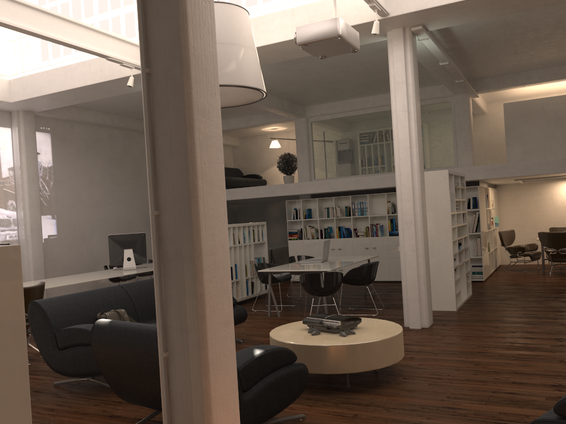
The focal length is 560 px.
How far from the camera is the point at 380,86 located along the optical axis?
15067 millimetres

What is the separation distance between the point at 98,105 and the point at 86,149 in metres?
1.44

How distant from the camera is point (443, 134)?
15.5m

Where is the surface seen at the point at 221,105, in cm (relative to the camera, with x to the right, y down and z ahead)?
(-89, -153, 805)

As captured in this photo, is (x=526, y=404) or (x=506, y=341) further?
(x=506, y=341)

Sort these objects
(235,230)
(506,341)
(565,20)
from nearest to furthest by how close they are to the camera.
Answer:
(506,341) → (565,20) → (235,230)

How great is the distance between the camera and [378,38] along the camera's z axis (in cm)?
980

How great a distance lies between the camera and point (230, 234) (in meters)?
12.8

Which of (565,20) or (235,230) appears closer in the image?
(565,20)

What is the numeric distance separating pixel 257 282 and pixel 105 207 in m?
5.60

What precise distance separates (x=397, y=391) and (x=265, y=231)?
8.37 meters

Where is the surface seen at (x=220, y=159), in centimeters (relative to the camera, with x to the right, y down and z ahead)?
(-43, -37, 389)

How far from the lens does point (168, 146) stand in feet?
12.1

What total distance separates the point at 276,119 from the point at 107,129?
5147 millimetres

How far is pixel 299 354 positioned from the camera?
20.2ft

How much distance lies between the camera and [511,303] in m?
11.2

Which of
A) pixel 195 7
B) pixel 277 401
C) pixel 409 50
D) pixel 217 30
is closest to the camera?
pixel 195 7

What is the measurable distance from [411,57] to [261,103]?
5.99 m

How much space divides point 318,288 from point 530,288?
6.06 metres

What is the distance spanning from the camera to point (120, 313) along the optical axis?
7640mm

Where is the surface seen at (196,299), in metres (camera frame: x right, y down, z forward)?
(-0.56, 0.57, 3.60)

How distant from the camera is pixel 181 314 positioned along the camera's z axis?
3656 mm

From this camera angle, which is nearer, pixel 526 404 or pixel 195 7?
pixel 195 7
